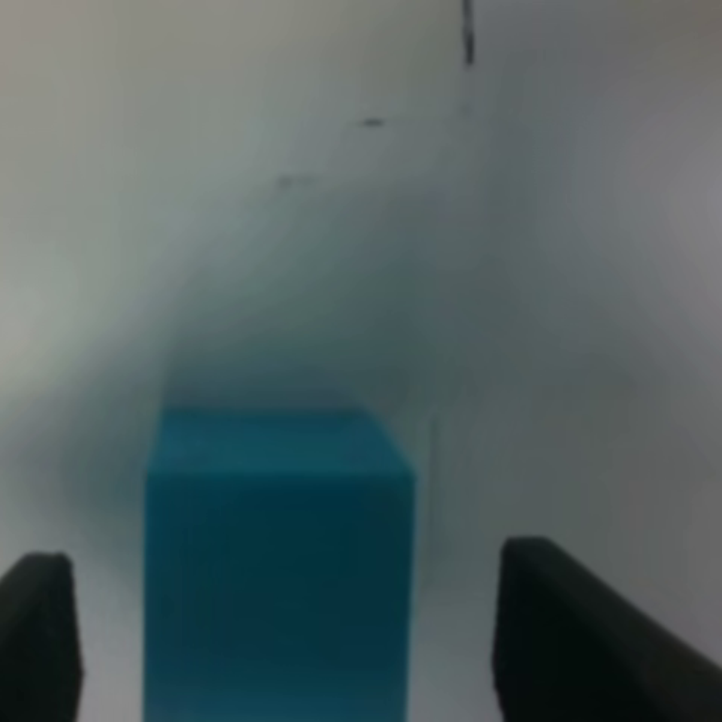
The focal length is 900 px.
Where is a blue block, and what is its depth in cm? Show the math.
Location: (282, 512)
Endpoints: (146, 566), (411, 568)
Size in the image = √((411 − 146)² + (568 − 566)²) = 265 px
Actual size ≈ 3.9 cm
Distance from the camera = focal length × actual size / size in the image = 900 × 3.9 / 265 = 13.2 cm
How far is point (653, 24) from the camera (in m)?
0.157
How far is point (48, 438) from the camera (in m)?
0.162
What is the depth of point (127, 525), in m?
0.166
